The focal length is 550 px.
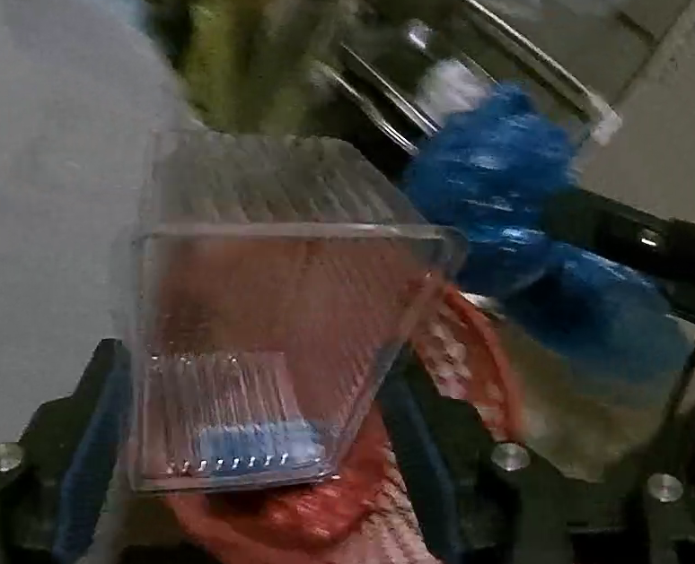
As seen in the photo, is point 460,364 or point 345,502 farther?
point 460,364

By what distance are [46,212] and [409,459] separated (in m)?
0.227

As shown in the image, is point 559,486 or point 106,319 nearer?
point 559,486

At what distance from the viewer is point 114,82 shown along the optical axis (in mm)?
300

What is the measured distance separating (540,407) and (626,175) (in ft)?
1.543

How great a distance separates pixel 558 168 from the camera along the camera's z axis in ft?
0.582

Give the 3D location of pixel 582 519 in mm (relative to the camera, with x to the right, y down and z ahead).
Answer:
(38, 37, 75)

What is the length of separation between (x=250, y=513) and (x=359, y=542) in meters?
0.058

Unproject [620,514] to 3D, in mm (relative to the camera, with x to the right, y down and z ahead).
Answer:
(45, 38, 75)

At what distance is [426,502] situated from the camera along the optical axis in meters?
0.088

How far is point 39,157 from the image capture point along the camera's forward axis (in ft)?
0.850

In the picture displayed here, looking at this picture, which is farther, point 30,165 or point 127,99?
point 127,99

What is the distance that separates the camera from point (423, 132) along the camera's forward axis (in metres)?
0.621

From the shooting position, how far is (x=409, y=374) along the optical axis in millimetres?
108

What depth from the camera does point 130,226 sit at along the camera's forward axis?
259mm

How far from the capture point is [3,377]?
7.77 inches

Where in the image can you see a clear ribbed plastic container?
(271, 305)

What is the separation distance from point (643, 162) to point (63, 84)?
910mm

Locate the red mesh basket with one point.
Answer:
[469, 377]
